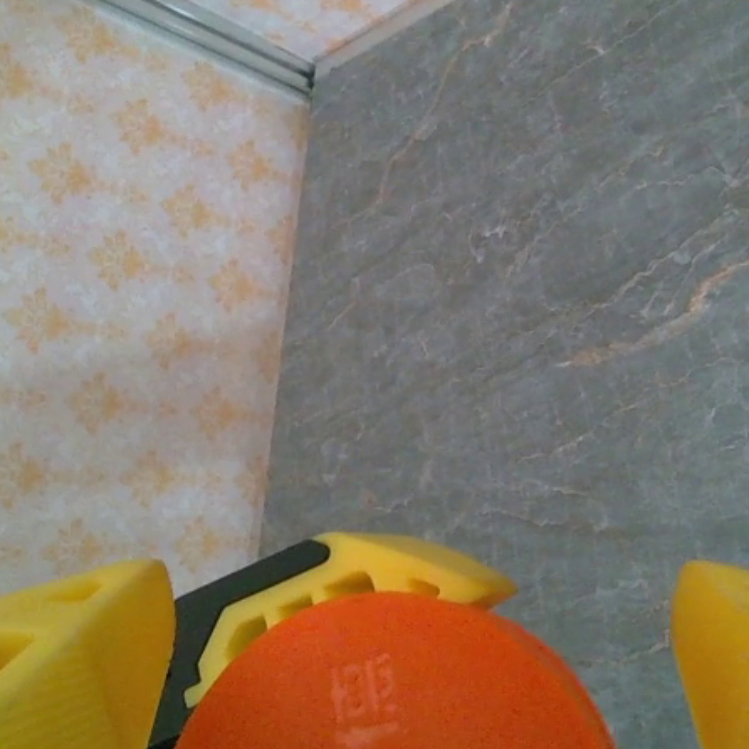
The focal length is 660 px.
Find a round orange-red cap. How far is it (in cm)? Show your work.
Position in the image: (387, 670)
Endpoints: (222, 673), (571, 673)
Apparent size = 571 - 222 = 349 px
Physical size ~ 4.0 cm
Depth = focal length * physical size / apparent size = 660 * 4.0 / 349 = 7.6 cm
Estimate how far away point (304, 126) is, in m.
0.802
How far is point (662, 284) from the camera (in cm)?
38.0
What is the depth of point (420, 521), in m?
0.501
